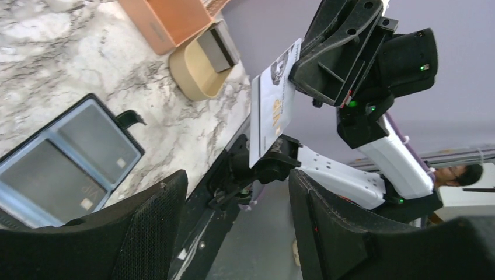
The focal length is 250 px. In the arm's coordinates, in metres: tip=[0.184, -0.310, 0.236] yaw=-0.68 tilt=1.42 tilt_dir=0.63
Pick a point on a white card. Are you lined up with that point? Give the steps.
White card: pixel (272, 87)
Where the gripper would land if lowered vertically: (54, 203)
Offset right in the picture ≈ 0.013 m
Offset up in the picture ≈ 0.062 m
Picture right, in the arm's axes = (cos(yaw), sin(yaw)) = (cos(-0.68), sin(-0.68)) = (0.778, -0.629)
Picture up, in the arm's axes = (-sin(yaw), cos(yaw)) = (0.629, 0.778)
Move = offset right · picture right + offset up · picture up = 0.013 · (0.778, -0.629) + 0.062 · (0.629, 0.778) = (0.049, 0.040) m
New position = tip + move = (0.184, -0.310) + (0.049, 0.040) = (0.233, -0.270) m
Length of the move = √(0.049² + 0.040²) = 0.063 m
Lined up (within 0.02 m)? 0.063 ≥ 0.02, so no
